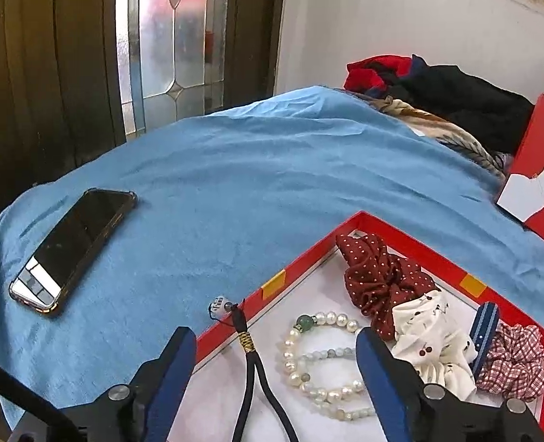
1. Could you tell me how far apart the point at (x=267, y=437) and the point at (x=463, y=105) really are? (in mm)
743 millimetres.
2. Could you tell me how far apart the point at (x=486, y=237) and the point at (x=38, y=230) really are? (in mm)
559 millimetres.
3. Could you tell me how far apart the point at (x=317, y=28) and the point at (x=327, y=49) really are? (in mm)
96 millimetres.
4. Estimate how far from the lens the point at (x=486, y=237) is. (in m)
0.332 metres.
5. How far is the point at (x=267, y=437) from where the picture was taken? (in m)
0.142 metres.
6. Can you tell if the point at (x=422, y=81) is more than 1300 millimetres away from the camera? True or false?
False.
